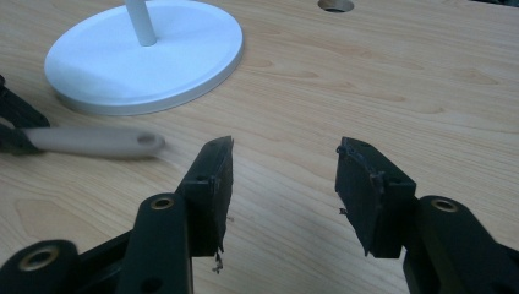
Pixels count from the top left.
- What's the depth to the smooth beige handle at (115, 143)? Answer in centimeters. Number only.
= 19.5
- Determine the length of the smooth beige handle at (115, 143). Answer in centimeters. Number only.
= 10.5
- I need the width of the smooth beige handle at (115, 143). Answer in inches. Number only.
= 0.9
